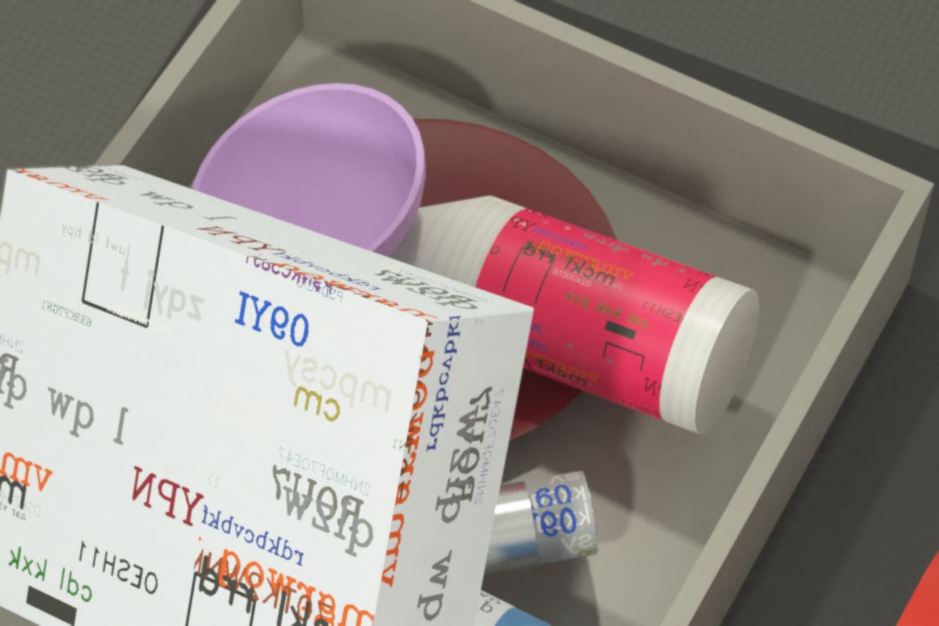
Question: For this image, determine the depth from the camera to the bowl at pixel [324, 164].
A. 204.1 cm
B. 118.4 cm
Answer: B. 118.4 cm

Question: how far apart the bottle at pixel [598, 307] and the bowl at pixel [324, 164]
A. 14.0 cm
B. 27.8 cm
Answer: A. 14.0 cm

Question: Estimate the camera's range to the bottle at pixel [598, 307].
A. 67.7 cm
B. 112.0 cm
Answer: B. 112.0 cm

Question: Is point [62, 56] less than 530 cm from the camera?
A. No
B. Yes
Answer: B. Yes

